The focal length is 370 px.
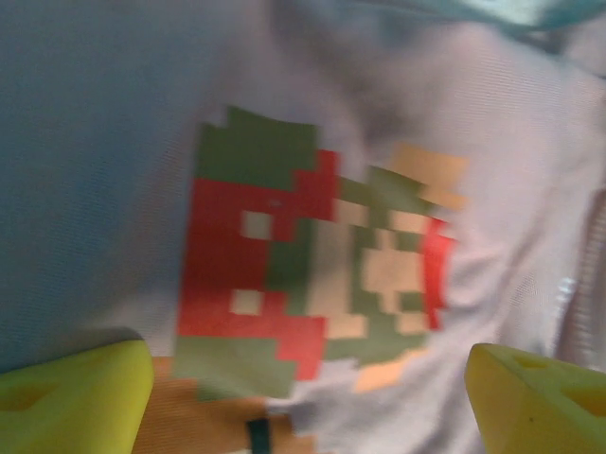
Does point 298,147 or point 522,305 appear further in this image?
point 522,305

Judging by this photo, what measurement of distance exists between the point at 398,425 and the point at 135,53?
0.508 ft

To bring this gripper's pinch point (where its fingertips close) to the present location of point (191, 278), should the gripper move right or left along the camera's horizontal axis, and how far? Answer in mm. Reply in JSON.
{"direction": "left", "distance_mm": 30}

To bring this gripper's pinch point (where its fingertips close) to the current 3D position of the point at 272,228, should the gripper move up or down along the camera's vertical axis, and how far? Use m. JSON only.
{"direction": "up", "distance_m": 0.034}

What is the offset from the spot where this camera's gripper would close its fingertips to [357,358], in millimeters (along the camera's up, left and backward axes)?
(-10, -17, -30)

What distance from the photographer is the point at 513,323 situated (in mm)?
179

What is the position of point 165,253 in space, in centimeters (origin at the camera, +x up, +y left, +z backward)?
(-0.7, 3.5, -9.4)

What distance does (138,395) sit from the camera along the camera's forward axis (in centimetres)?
8.7

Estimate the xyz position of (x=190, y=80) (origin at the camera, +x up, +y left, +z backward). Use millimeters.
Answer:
(41, 31, -103)

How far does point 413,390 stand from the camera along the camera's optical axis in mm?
145

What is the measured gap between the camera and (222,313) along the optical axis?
0.100 m

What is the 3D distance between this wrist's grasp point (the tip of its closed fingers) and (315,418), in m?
0.043

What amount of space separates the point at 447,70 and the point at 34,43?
0.131m

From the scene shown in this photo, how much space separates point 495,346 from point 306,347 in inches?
2.05

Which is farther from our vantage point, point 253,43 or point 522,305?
point 522,305

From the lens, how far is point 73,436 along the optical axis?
6.5 centimetres

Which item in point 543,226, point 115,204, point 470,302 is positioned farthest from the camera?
point 543,226

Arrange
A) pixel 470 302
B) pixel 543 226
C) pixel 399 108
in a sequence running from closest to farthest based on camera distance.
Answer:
pixel 399 108 < pixel 470 302 < pixel 543 226

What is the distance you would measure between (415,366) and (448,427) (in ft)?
0.140

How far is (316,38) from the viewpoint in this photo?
0.120 meters

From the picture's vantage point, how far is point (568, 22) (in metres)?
0.179

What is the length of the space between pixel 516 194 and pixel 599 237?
0.318ft

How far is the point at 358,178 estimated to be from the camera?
0.125 metres

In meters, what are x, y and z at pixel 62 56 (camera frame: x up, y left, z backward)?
(0.040, 0.056, -0.085)

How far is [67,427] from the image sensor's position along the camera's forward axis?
0.208 feet

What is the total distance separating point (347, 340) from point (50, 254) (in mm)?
86

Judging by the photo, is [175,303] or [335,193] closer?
[175,303]
